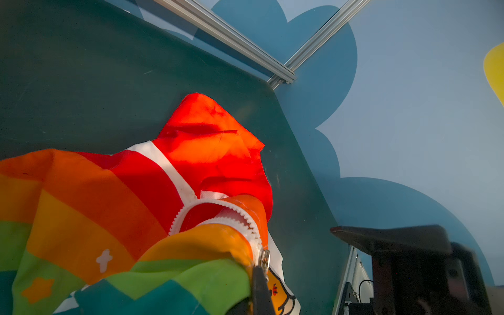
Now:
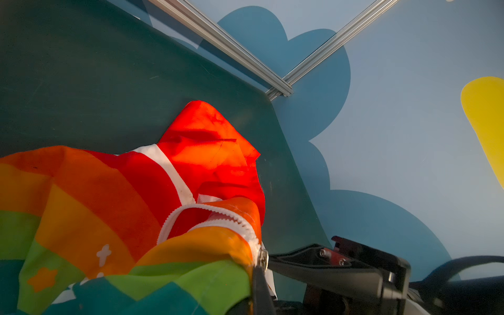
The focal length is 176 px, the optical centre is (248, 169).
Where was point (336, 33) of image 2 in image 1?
[339, 9]
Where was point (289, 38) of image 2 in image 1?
[288, 19]
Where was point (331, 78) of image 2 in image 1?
[336, 59]
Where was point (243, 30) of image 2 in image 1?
[239, 15]
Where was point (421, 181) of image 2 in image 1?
[440, 162]
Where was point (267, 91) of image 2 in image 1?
[269, 80]
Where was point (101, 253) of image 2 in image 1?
[101, 258]
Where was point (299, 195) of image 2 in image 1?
[308, 185]
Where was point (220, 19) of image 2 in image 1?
[213, 4]
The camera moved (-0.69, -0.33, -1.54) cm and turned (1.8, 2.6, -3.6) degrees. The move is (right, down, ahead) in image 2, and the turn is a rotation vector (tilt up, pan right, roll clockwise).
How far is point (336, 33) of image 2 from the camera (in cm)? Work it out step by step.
Match in image 1: (339, 9)
Lens distortion: small, but non-square pixels can throw off triangulation
Depth by eye ≈ 57.4 cm
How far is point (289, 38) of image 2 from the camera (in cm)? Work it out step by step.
Match in image 1: (288, 19)
Lens distortion: small, but non-square pixels can throw off triangulation
Depth by eye ≈ 51.1 cm
